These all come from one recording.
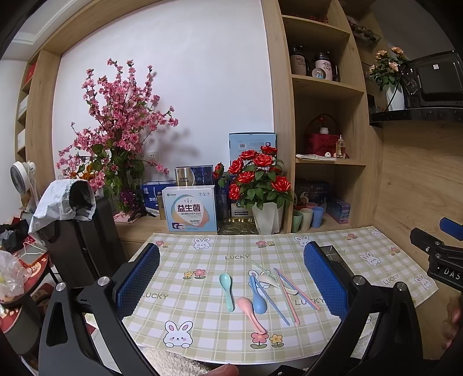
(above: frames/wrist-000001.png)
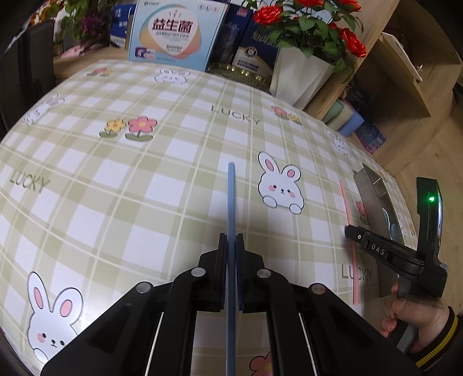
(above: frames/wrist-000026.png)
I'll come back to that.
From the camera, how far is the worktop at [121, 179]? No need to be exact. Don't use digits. sixteen centimetres
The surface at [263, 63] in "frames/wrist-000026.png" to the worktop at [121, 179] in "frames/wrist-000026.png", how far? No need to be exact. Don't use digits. sixty-six centimetres
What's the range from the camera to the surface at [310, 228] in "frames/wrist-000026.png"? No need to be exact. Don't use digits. twenty-one centimetres
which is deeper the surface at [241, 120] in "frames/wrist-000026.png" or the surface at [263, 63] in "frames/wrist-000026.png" the surface at [263, 63] in "frames/wrist-000026.png"
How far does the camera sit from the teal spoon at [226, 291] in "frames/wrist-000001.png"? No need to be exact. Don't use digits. forty-eight centimetres
